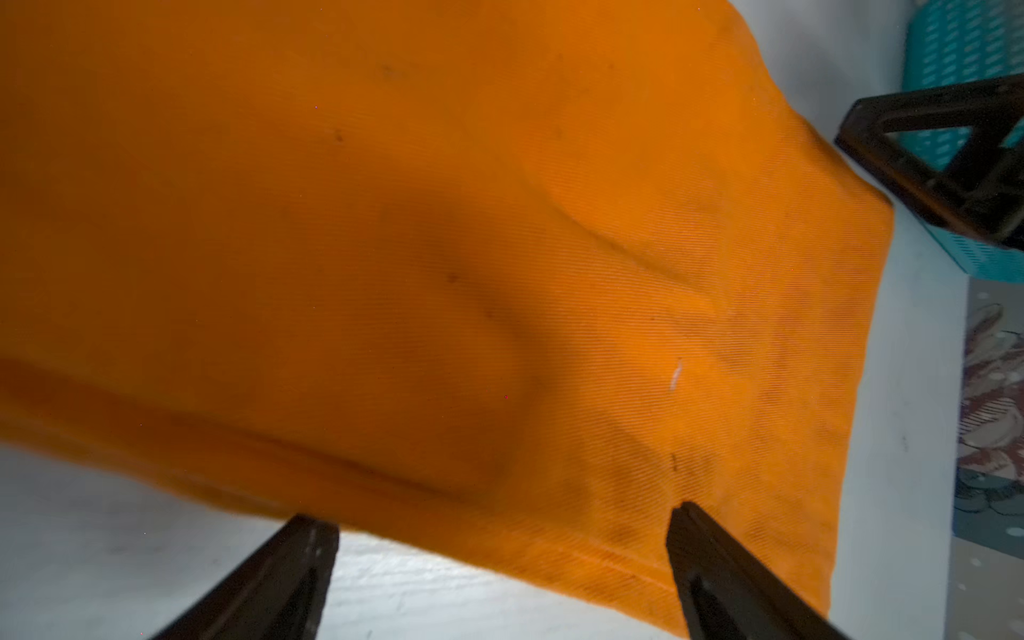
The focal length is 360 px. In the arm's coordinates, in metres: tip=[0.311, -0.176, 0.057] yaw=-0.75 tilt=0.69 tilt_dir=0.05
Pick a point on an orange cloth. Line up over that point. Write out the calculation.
Orange cloth: at (439, 274)
Going straight down, the gripper lands at: (467, 478)
Error right in the picture ≈ -0.009 m
Error up in the picture ≈ 0.063 m
Picture right, in the arm's axes = (cos(yaw), sin(yaw)) = (cos(-0.75), sin(-0.75)) = (0.732, -0.682)
Picture up, in the arm's axes = (-sin(yaw), cos(yaw)) = (0.682, 0.732)
Move = error right * picture right + error up * picture up = -0.009 * (0.732, -0.682) + 0.063 * (0.682, 0.732) = (0.036, 0.052) m
New position = tip + move = (0.311, -0.176) + (0.036, 0.052) = (0.347, -0.124) m
Length of the move = sqrt(0.036^2 + 0.052^2) = 0.063 m
Lined up already (within 0.02 m)? 0.063 >= 0.02, so no
